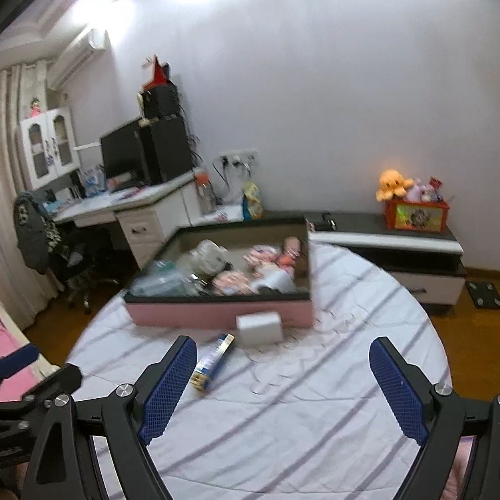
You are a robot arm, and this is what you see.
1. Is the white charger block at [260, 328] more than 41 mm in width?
Yes.
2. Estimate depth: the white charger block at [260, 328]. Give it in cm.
The white charger block at [260, 328] sits about 28.1 cm away.
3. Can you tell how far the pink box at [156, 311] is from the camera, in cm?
Depth: 31.9 cm.
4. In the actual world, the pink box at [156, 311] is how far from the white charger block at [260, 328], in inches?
That's roughly 6.3 in.
